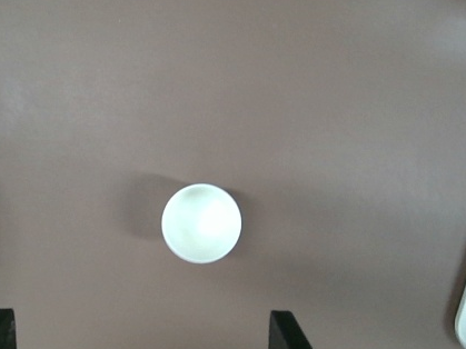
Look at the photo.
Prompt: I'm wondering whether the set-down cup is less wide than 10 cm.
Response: yes

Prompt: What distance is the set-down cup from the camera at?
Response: 44 cm

